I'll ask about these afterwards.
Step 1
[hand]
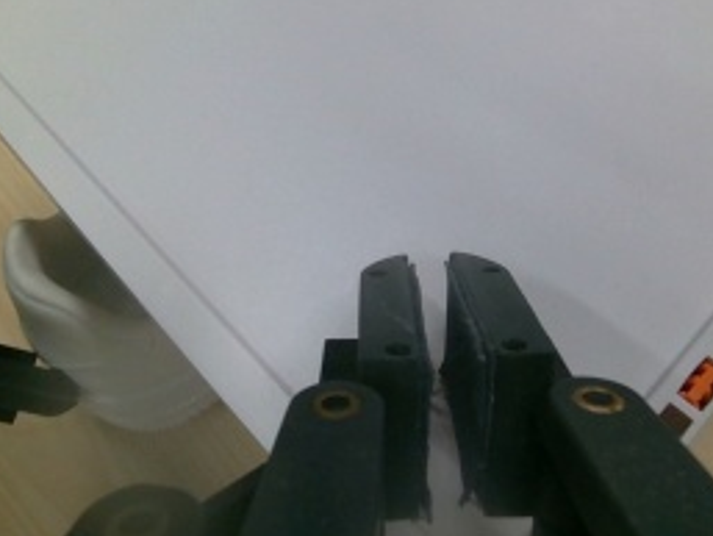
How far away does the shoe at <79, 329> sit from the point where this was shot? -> About 21 cm
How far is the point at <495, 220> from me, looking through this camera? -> About 11 cm
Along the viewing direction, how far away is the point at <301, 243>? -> About 13 cm
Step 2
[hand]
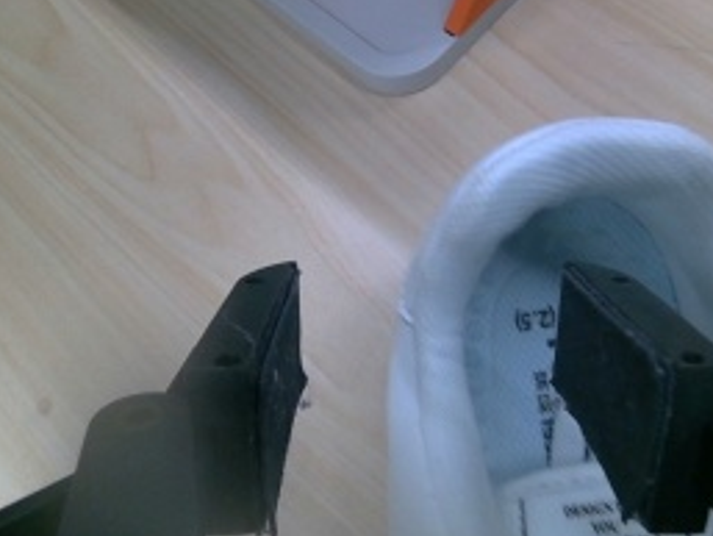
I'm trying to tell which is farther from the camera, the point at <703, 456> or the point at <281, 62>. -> The point at <281, 62>
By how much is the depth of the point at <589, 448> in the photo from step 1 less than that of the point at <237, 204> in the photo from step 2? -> 17 cm
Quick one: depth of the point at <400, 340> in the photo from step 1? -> About 8 cm
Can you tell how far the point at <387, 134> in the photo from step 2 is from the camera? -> About 23 cm
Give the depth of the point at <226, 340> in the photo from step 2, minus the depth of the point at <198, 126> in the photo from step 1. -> -7 cm
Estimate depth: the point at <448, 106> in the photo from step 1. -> About 14 cm
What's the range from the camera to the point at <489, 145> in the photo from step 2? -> About 22 cm
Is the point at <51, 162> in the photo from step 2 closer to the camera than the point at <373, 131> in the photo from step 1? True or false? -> False
